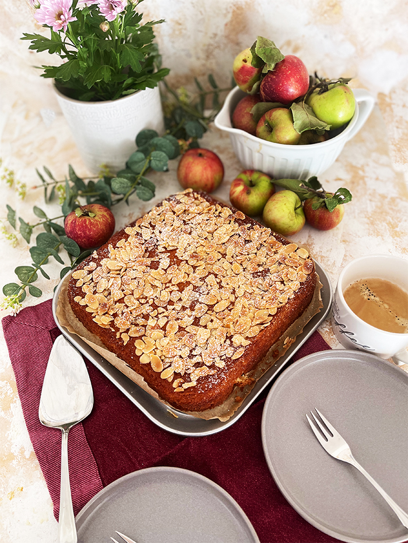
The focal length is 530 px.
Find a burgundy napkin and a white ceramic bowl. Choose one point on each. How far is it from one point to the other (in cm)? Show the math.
Burgundy napkin: pixel (144, 440), depth ≈ 58.7 cm
White ceramic bowl: pixel (290, 154), depth ≈ 73.0 cm
Difference across the image ≈ 39.4 cm
Depth difference = 73.0 − 58.7 = 14.3 cm
Distance = √(difference across the image² + depth difference²) = √(39.4² + 14.3²) = 41.9 cm
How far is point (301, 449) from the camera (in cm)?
55.8
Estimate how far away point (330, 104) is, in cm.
70.7
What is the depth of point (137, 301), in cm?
63.1
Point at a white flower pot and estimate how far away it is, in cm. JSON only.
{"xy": [111, 126], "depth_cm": 77.2}
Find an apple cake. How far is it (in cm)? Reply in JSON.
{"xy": [193, 297], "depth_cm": 62.9}
